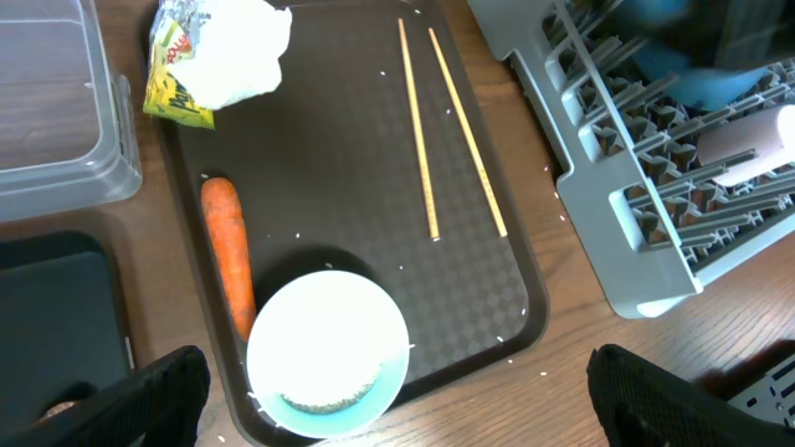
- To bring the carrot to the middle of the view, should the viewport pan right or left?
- Left.
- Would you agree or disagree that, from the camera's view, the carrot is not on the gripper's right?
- Agree.
